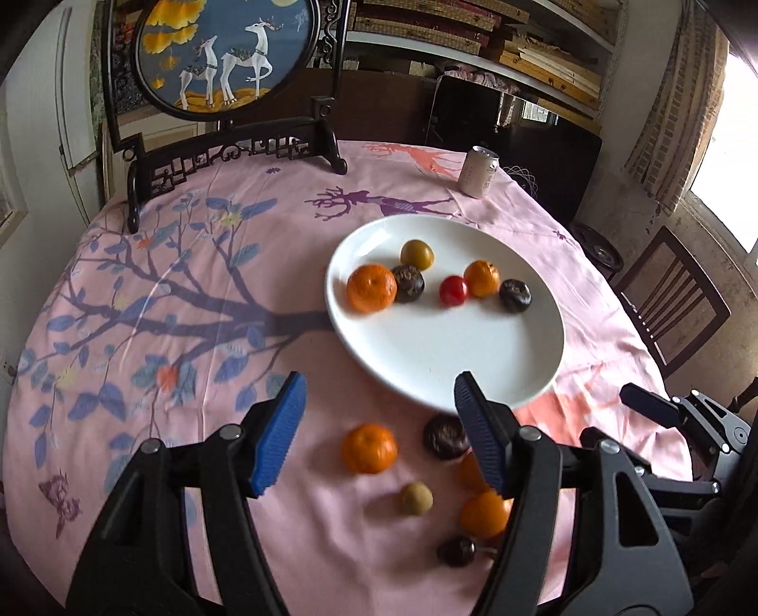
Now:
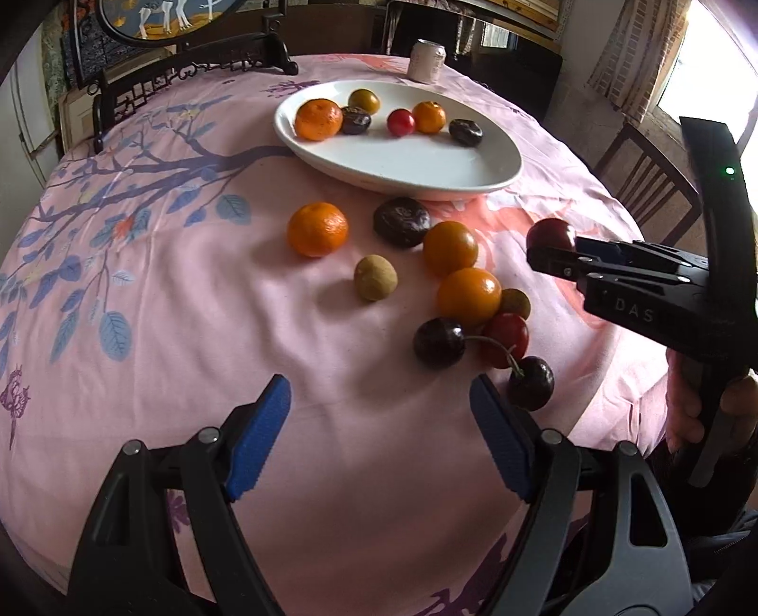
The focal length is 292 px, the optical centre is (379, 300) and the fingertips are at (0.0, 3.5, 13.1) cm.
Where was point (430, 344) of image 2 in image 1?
[449, 557]
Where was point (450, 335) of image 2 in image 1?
[464, 551]
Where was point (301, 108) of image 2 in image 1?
[353, 276]
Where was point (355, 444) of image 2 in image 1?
[385, 608]
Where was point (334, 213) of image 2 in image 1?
[386, 441]
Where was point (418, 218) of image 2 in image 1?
[463, 438]
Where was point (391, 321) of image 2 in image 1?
[422, 530]
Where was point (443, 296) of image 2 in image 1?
[465, 516]
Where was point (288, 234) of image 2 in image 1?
[342, 453]
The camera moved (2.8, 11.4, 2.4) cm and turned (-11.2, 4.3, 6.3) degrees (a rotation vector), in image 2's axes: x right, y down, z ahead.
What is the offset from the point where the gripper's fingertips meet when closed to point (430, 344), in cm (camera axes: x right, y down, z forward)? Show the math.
Match in image 1: (449, 557)
Lens distortion: too large to triangulate
Depth by eye ~ 14.1 cm
Right of the camera = (x - centre x) * depth / focal length = (430 - 379) * 14.1 / 292 = 2.5 cm
Down from the camera = (y - centre y) * depth / focal length = (344 - 300) * 14.1 / 292 = 2.1 cm
Offset = (right, down, depth) - fingertips = (2.5, 2.1, 14.1) - (0.0, 3.5, 13.1) = (2.5, -1.4, 1.0) cm
Would the fingertips close on that exact spot? maybe
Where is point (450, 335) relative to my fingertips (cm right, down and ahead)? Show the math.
Match in image 1: (464, 551)
Lens distortion: too large to triangulate
Depth by eye ~ 14.1 cm
Right of the camera = (x - centre x) * depth / focal length = (450 - 379) * 14.1 / 292 = 3.4 cm
Down from the camera = (y - centre y) * depth / focal length = (335 - 300) * 14.1 / 292 = 1.7 cm
Offset = (right, down, depth) - fingertips = (3.4, 1.7, 14.1) - (0.0, 3.5, 13.1) = (3.4, -1.8, 1.0) cm
Would the fingertips close on that exact spot? maybe
